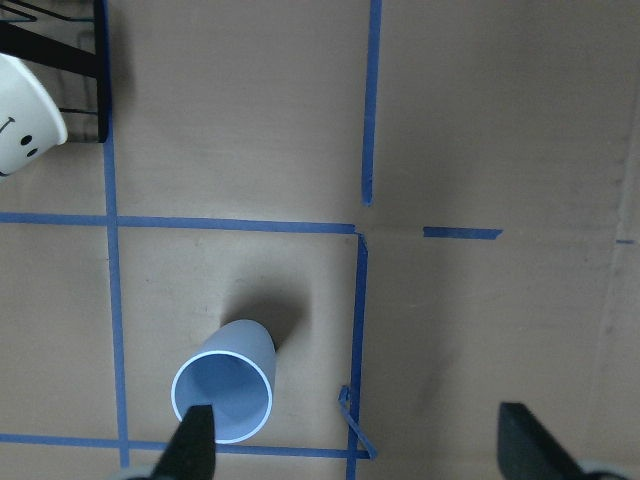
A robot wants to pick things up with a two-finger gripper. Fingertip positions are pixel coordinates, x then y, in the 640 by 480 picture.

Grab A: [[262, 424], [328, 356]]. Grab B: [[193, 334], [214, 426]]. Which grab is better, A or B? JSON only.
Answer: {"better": "B", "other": "slips"}

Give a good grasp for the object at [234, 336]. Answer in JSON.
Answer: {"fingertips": [[177, 360], [279, 402]]}

